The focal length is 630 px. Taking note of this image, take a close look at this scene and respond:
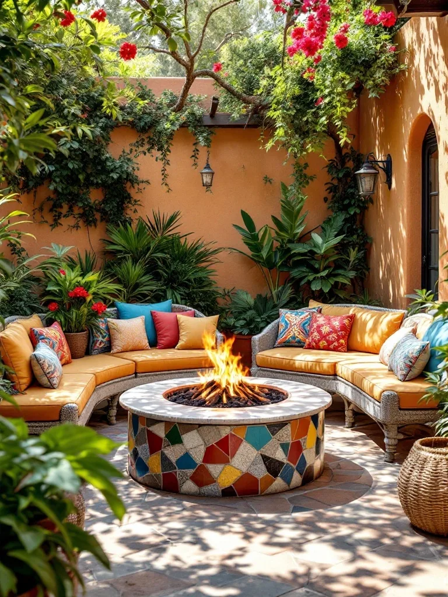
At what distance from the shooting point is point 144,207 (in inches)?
325

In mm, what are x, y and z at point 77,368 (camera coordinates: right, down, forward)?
(-1370, 656, 5875)

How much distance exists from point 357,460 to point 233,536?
1.72 metres

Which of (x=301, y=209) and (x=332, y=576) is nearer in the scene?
(x=332, y=576)

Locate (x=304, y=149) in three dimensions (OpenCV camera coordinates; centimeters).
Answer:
(100, -185, 782)

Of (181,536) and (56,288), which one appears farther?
(56,288)

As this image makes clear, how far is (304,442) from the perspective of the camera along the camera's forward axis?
431cm

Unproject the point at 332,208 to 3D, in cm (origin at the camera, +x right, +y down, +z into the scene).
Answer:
(141, -118, 823)

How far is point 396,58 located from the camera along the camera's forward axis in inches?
265

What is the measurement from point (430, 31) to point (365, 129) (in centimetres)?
234

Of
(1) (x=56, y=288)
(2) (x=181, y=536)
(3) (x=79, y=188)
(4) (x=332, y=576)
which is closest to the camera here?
(4) (x=332, y=576)

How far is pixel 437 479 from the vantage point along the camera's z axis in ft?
11.0

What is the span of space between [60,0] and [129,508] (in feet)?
9.50

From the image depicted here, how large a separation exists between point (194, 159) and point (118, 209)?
124 cm

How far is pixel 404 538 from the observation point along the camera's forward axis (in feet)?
11.2

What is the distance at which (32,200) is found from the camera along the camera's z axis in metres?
7.80

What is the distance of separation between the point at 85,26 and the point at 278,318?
3868 millimetres

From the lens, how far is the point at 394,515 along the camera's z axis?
3.77 meters

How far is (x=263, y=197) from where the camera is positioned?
8492mm

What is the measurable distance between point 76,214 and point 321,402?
460 cm

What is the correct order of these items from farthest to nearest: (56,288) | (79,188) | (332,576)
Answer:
(79,188) > (56,288) > (332,576)

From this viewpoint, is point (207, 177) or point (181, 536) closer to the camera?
point (181, 536)

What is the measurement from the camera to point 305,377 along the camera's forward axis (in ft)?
20.4
